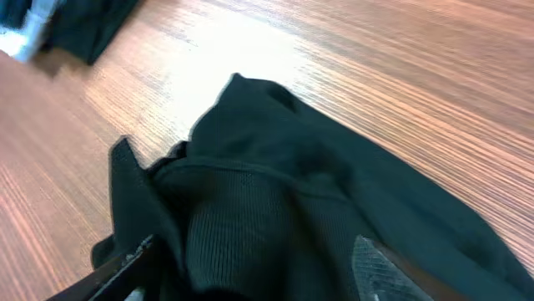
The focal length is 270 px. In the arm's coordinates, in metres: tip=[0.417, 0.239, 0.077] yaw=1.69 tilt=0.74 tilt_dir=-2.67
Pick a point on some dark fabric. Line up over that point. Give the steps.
Dark fabric: pixel (315, 184)
Going straight down, the gripper lands at: (299, 238)
Gap right in the picture ~ 0.009 m
Gap up in the picture ~ 0.032 m
Picture right, in the arm's axes = (cos(yaw), sin(yaw)) = (cos(1.69), sin(1.69)) = (-0.119, 0.993)
Picture up, in the arm's axes = (-sin(yaw), cos(yaw)) = (-0.993, -0.119)
Move = gap right * picture right + gap up * picture up = 0.009 * (-0.119, 0.993) + 0.032 * (-0.993, -0.119) = (-0.033, 0.005) m
Target = tip + move = (0.417, 0.239) + (-0.033, 0.005) = (0.384, 0.244) m
Distance to move = sqrt((-0.033)**2 + 0.005**2) = 0.033 m
Lined up before the move (within 0.02 m)? 0.033 >= 0.02, so no
